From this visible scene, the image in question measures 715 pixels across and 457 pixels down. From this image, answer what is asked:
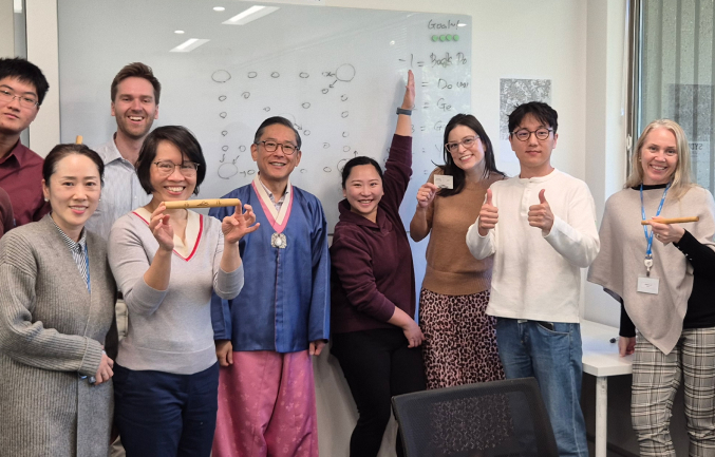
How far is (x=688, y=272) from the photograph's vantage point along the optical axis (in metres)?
3.21

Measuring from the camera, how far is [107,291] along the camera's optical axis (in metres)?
2.51

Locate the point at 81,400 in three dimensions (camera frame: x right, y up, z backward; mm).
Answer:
(-830, -518, -2420)

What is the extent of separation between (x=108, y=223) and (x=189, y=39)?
3.35ft

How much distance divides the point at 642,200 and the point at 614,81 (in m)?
1.13

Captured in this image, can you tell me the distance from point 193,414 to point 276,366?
2.85ft

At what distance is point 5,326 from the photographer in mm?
2237

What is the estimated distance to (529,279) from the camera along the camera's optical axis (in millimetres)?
3222

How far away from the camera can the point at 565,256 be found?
10.3ft

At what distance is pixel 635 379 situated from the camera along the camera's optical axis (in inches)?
133

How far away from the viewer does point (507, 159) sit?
4.27 metres

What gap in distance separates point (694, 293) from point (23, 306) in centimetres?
247

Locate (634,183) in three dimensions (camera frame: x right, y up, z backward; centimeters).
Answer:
(117, 19, -342)

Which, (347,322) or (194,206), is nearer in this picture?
(194,206)

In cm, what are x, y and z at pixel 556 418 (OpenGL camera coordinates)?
(79, -76, -324)

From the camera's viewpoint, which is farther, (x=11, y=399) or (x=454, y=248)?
(x=454, y=248)

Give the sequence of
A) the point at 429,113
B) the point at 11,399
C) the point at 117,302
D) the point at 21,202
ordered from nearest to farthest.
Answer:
the point at 11,399
the point at 21,202
the point at 117,302
the point at 429,113

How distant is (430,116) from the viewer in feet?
13.6

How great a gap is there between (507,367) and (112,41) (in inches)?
87.1

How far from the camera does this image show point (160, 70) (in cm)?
362

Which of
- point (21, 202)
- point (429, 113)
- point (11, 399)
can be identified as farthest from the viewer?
point (429, 113)

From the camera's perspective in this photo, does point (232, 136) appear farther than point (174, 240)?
Yes

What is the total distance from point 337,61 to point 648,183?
5.12 ft
